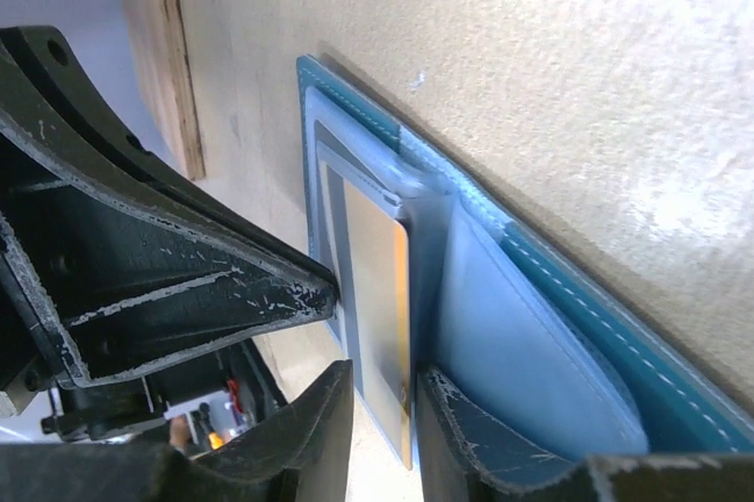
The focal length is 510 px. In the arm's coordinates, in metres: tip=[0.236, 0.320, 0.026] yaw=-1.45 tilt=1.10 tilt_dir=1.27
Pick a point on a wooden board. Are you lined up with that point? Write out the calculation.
Wooden board: pixel (155, 22)
Going straight down, the gripper lands at: (384, 374)
Gap right in the picture ~ -0.324 m
Gap up in the picture ~ 0.104 m
Picture right, in the arm's axes = (cos(yaw), sin(yaw)) = (cos(-1.45), sin(-1.45)) = (0.121, -0.993)
Picture up, in the arm's axes = (-sin(yaw), cos(yaw)) = (0.993, 0.121)
Move = gap right * picture right + gap up * picture up = -0.324 * (0.121, -0.993) + 0.104 * (0.993, 0.121) = (0.064, 0.334) m
Target = tip + move = (0.236, 0.320) + (0.064, 0.334) = (0.300, 0.654) m
Distance to move = sqrt(0.064**2 + 0.334**2) = 0.340 m
Lined up (within 0.02 m)? 0.340 >= 0.02, so no
